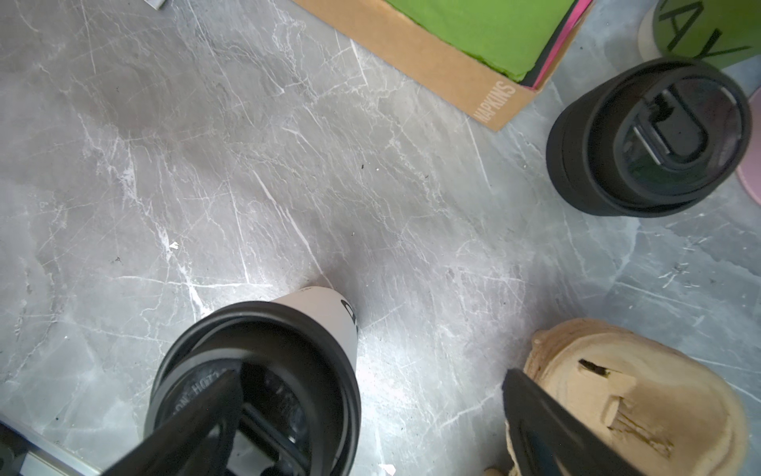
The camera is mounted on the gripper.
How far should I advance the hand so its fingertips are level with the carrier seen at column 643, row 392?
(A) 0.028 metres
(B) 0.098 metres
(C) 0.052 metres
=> (C)
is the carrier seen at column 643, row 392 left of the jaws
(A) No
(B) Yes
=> (A)
